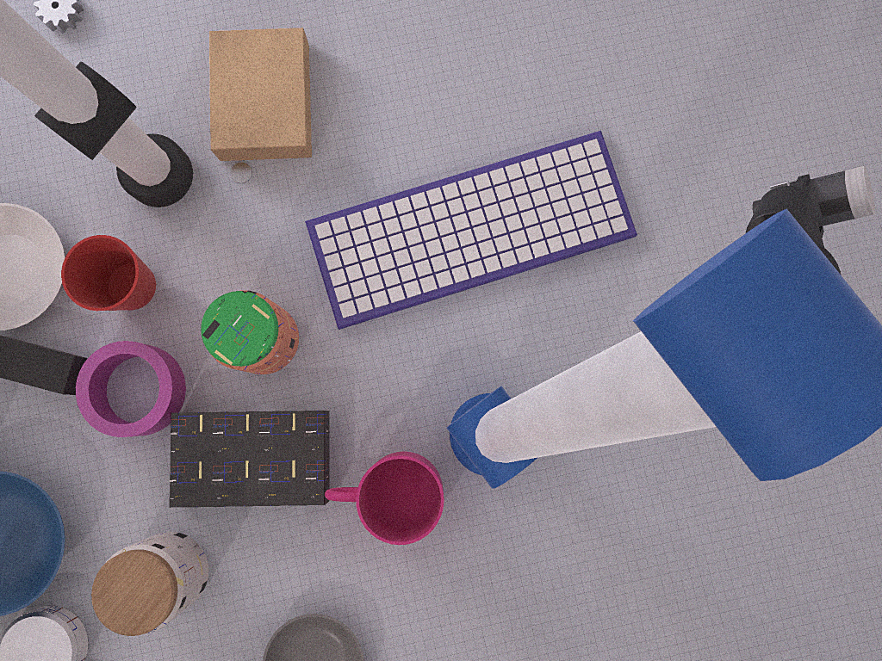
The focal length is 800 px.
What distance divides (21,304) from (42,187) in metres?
0.139

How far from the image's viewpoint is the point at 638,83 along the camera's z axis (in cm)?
95.2

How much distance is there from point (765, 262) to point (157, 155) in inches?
29.05

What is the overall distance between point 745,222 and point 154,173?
26.36 inches

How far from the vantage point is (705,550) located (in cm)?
89.7

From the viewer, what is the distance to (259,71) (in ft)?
2.974

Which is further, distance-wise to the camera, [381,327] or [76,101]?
[381,327]

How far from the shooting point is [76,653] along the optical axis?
2.792ft

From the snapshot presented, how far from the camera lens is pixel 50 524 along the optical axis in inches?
34.96

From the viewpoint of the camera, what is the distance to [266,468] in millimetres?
865

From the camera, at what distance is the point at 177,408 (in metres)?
0.894

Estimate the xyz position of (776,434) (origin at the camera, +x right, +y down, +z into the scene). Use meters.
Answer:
(0.116, 0.036, 0.278)

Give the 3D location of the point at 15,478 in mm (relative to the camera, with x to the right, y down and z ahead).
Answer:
(-455, 158, 862)

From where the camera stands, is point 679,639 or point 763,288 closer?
point 763,288

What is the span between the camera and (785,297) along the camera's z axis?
0.888 feet

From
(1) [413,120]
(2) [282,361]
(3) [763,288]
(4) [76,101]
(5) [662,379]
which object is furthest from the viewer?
(1) [413,120]

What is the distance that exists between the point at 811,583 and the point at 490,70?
27.19 inches
